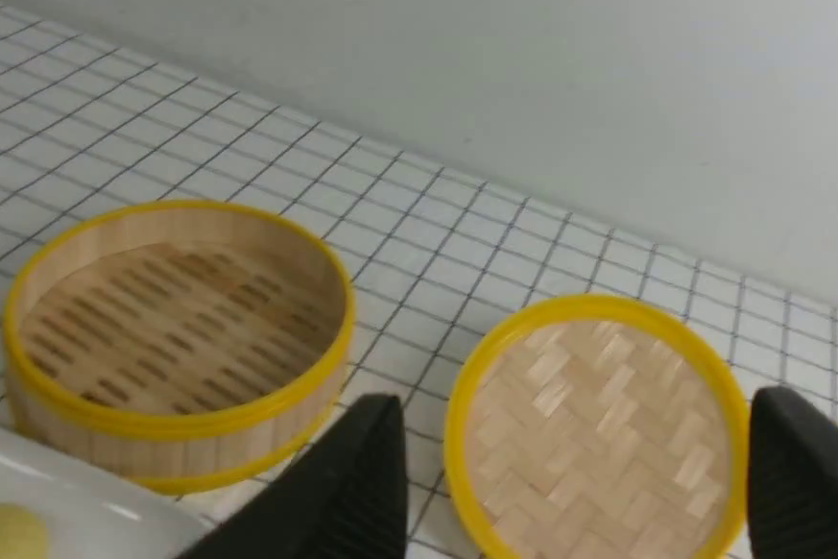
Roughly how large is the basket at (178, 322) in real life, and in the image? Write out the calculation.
Real size ~ 22.5 cm
Opposite edges: (21, 271), (332, 402)
Apparent size = sqrt((332 - 21)**2 + (402 - 271)**2) = 337 px
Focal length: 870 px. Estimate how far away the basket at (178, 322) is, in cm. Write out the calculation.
Distance = focal length * real size / apparent size = 870 * 22.5 / 337 = 58.1 cm
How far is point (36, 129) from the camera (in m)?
0.834
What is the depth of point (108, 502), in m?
0.526
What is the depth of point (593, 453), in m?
0.616
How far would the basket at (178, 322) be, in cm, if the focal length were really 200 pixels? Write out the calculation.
Distance = focal length * real size / apparent size = 200 * 22.5 / 337 = 13.4 cm
